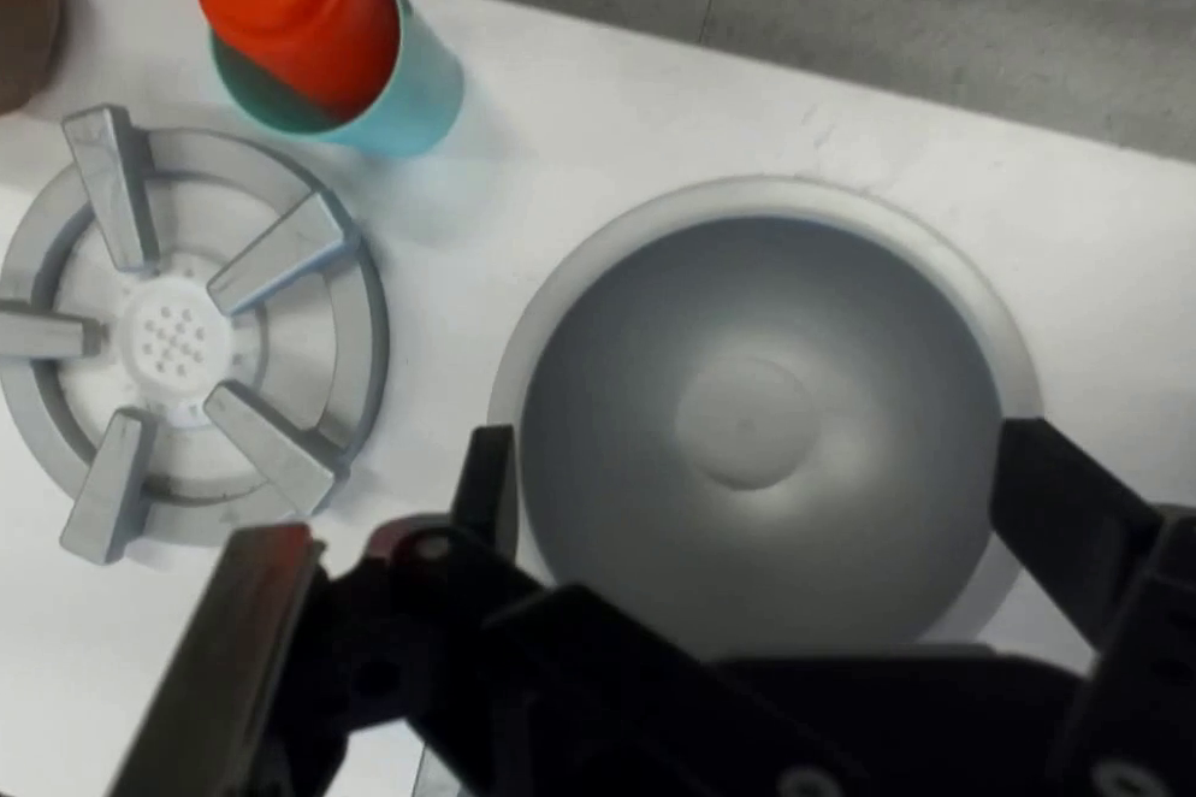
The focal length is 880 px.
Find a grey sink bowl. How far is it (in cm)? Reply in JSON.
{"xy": [764, 379], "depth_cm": 31.2}
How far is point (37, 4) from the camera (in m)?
0.278
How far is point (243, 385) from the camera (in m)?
0.284
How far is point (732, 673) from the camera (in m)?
0.093
